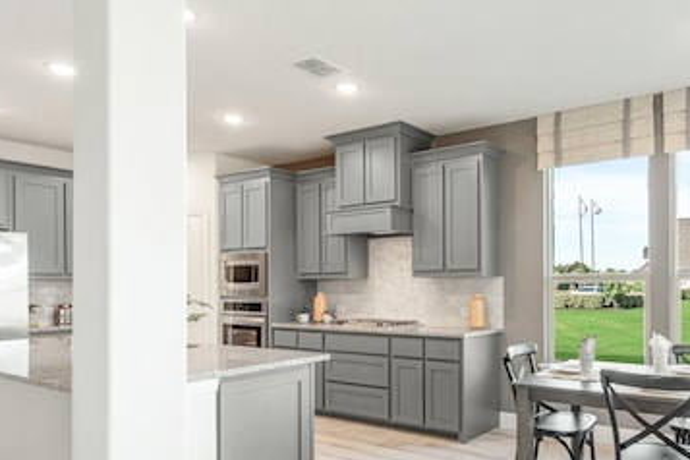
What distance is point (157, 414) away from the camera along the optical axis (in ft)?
6.96

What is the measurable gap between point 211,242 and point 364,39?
3800mm

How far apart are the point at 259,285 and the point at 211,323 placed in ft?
3.05

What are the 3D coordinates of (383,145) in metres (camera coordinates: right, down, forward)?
(0.39, -0.75, 5.32)

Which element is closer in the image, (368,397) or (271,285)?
(368,397)

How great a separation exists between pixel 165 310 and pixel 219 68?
2.45 meters

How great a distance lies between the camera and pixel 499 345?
16.0 ft

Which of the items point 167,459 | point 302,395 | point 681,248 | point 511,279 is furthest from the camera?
point 511,279

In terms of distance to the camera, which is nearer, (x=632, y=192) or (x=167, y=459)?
(x=167, y=459)

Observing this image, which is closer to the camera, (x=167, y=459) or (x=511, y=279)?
(x=167, y=459)

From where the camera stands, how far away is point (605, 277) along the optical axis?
14.4ft

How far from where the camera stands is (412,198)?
5.24 metres

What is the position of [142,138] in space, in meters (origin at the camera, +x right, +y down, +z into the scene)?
(-0.69, -0.31, 2.20)

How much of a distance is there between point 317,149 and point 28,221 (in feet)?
9.33

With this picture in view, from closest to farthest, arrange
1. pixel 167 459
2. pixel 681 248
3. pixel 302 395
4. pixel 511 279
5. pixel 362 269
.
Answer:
pixel 167 459, pixel 302 395, pixel 681 248, pixel 511 279, pixel 362 269

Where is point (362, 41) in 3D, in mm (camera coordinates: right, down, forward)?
(138, -1132, 3634)

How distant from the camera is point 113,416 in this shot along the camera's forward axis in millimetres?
1996

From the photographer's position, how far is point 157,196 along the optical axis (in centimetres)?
221

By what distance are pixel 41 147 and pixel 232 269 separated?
7.54 ft

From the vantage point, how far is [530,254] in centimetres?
478

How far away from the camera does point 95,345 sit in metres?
2.07

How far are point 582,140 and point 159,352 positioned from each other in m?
3.71

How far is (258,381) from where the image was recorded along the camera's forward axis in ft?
9.01
